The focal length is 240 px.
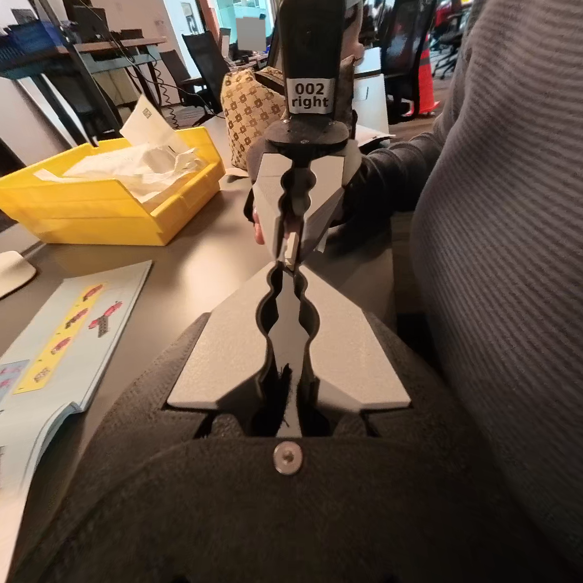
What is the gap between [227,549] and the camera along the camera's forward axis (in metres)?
0.039

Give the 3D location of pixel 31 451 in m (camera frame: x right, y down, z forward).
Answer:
(-0.167, 0.103, 0.157)

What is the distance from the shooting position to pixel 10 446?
0.525ft

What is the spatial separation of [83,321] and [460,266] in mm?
356

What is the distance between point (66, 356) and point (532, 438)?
34.8 centimetres

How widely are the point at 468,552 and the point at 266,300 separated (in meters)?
0.083

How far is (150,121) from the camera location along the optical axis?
40.0 cm

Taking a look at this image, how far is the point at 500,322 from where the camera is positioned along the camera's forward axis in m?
0.113

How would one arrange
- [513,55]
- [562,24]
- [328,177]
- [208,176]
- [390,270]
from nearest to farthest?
[562,24]
[513,55]
[328,177]
[390,270]
[208,176]

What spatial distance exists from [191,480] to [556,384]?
0.406ft

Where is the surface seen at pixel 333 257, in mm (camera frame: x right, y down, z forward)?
(48, -39, 280)

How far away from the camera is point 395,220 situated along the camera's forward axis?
1.040ft

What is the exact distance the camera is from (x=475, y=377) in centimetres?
12.6

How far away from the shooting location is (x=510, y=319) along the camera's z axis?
0.108m

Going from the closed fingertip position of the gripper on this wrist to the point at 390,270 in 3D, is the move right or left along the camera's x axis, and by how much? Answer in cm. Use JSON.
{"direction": "right", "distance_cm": 10.2}

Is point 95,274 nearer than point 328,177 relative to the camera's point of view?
No

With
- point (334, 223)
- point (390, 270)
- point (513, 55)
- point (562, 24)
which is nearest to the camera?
point (562, 24)

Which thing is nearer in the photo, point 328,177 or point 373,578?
point 373,578

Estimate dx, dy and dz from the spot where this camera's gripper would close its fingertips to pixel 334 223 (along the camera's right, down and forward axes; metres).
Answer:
(0.055, -0.074, 0.166)

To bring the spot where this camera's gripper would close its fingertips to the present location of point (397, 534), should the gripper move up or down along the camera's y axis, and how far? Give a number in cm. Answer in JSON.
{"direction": "down", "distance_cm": 5.6}

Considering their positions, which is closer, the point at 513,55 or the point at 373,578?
the point at 373,578

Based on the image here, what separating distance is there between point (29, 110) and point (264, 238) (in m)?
5.746

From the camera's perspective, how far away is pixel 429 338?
7.57 inches

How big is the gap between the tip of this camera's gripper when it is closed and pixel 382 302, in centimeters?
11.3

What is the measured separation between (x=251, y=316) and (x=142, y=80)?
336.9 centimetres

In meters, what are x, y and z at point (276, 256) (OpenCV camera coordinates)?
(-0.009, -0.021, 0.149)

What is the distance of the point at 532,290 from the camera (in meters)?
0.100
